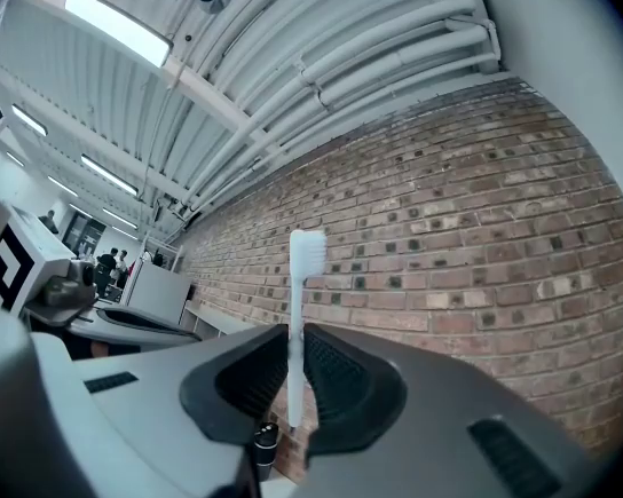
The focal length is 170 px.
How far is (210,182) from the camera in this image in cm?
160.7

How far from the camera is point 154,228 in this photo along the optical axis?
3379 mm

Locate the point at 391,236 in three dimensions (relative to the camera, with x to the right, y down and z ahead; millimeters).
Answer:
(275, -42, 579)

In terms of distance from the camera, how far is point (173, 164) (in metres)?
1.81

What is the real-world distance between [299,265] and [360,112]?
1.20 meters

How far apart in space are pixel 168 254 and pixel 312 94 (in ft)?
9.23

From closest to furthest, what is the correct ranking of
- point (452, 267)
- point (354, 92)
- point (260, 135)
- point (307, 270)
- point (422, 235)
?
point (307, 270) < point (452, 267) < point (422, 235) < point (354, 92) < point (260, 135)

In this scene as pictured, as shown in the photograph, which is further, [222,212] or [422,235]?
[222,212]

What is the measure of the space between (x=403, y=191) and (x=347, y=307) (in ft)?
1.54

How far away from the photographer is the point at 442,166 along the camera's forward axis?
21.29 inches

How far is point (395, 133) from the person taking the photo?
0.74 m

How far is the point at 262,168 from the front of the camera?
53.64 inches

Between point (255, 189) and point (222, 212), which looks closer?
point (255, 189)

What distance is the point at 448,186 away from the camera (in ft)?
1.66

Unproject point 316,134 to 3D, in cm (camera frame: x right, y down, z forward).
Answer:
(4.7, -78.3, 106.0)

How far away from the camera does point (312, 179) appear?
999mm

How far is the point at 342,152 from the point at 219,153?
3.306ft

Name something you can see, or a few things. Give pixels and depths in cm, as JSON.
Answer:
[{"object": "toothbrush", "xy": [299, 329], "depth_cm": 10.9}]
